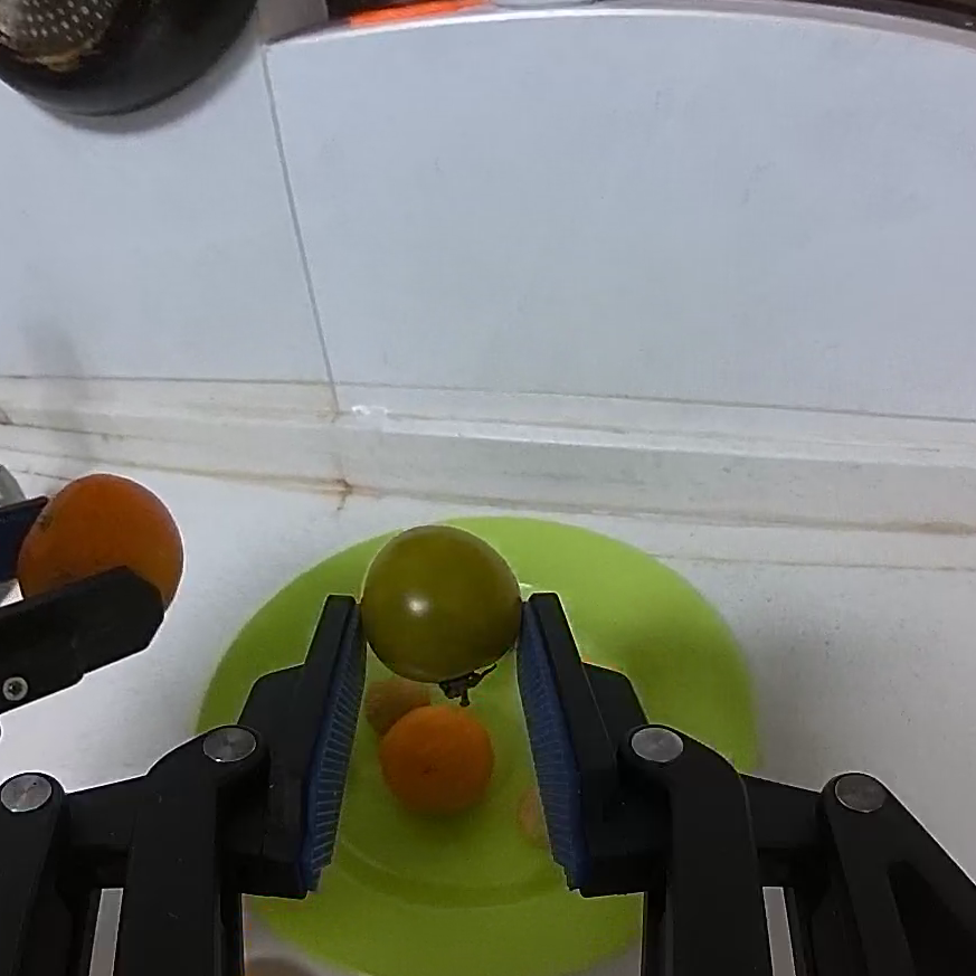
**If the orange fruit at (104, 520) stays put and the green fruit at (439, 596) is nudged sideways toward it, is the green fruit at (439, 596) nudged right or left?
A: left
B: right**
A: left

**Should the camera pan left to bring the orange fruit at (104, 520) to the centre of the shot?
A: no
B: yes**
B: yes

